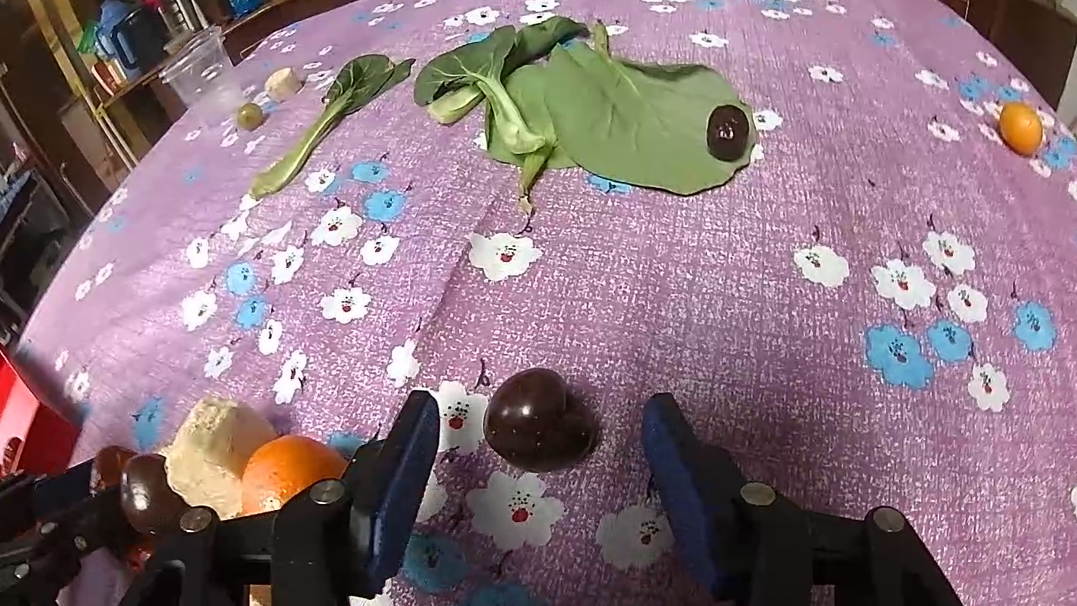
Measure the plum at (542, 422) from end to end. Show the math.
True span ≈ 2.5 cm
Edge pixels: (506, 462), (573, 390)
Span in the image = √((573 − 506)² + (462 − 390)²) = 98 px
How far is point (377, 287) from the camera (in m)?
0.17
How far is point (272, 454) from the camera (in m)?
0.10
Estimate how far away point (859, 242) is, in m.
0.15
